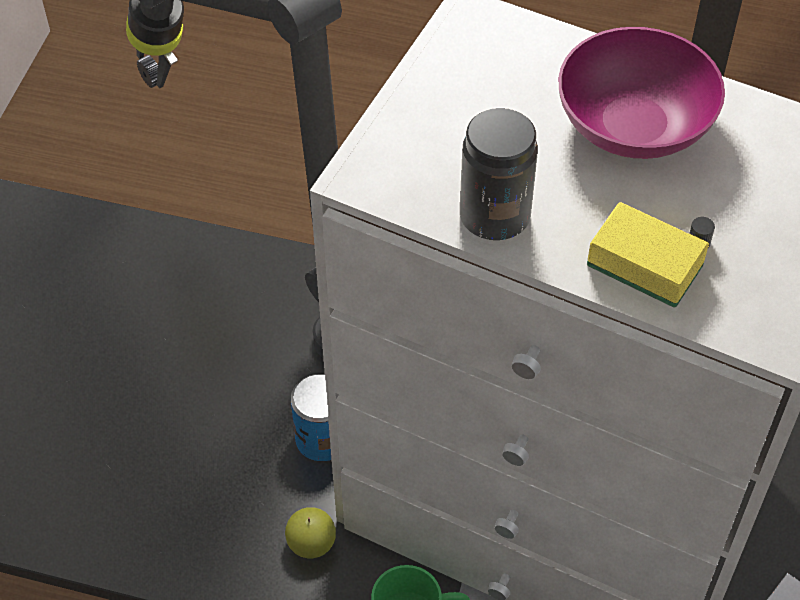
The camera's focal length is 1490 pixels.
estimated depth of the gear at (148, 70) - 6.8 ft
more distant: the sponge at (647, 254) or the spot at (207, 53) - the spot at (207, 53)
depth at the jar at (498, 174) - 4.2 ft
